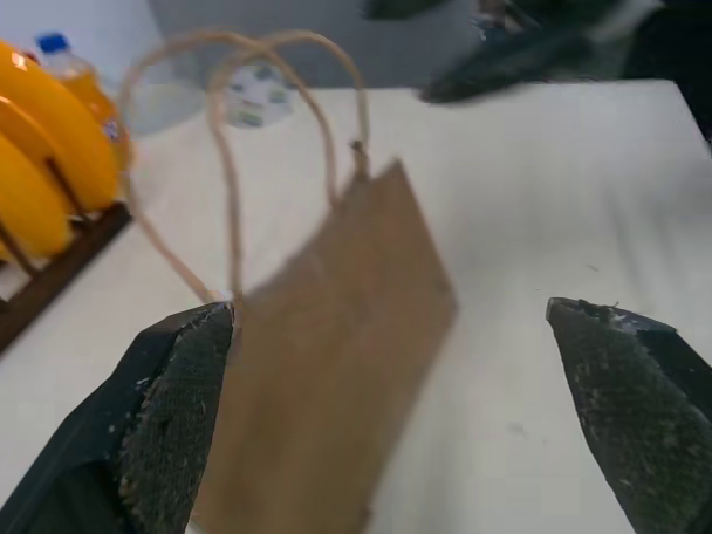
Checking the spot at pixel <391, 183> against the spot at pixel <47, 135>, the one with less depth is the spot at pixel <391, 183>.
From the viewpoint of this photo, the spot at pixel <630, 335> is 7 cm away.
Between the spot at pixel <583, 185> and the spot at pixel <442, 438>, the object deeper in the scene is the spot at pixel <583, 185>.
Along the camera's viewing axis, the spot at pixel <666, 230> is 36 cm out.
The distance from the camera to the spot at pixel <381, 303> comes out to 24 cm.
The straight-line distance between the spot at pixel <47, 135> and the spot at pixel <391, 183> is 32 cm.
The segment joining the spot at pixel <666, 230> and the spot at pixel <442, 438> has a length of 25 cm.
